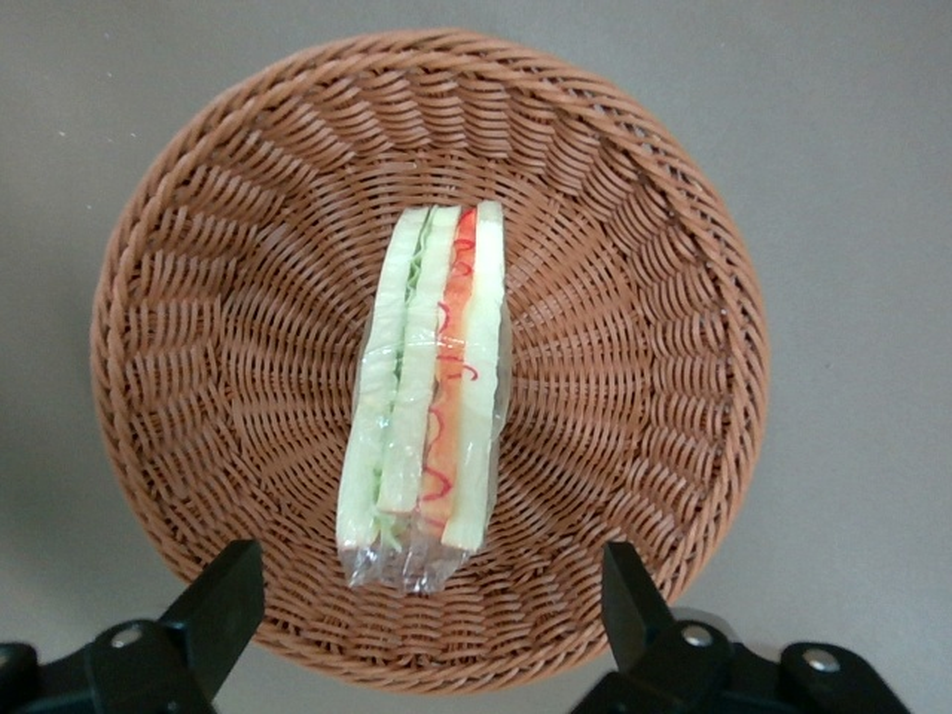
For a straight-on approach to the basket at column 625, row 268, shift the end effector 8 cm to the right and 8 cm up.
The horizontal and vertical correction to target the sandwich at column 429, row 402 is 0 cm to the left and 3 cm up.
Along the gripper's pointing direction, the sandwich at column 429, row 402 lies ahead of the fingertips by 4 cm.
